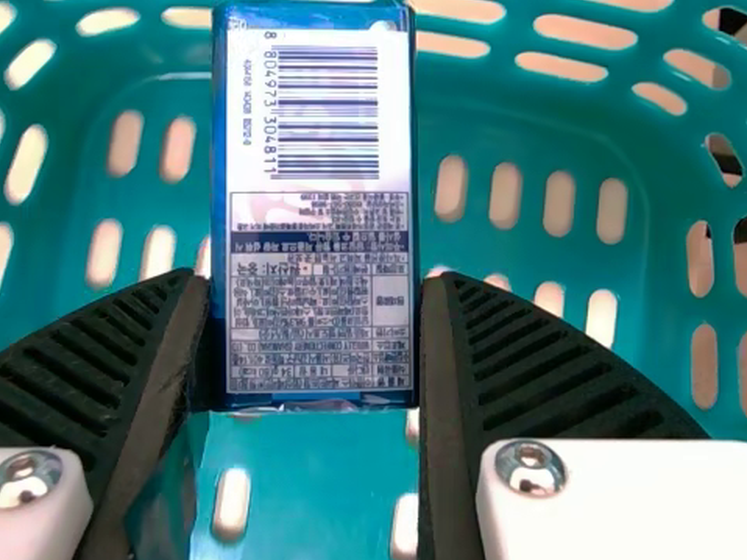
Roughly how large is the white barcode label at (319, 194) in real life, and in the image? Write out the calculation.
Real size ≈ 6.9 cm
Edge pixels: (319, 30), (319, 392)
Size in the image = 392 - 30 = 362 px
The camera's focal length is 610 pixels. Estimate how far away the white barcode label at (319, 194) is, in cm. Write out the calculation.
Distance = focal length * real size / size in the image = 610 * 6.9 / 362 = 11.6 cm
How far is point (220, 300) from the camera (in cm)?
11.6
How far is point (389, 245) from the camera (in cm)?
11.7
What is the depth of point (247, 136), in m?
0.12
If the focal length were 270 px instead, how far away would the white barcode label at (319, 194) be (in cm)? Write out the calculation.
Distance = focal length * real size / size in the image = 270 * 6.9 / 362 = 5.1 cm
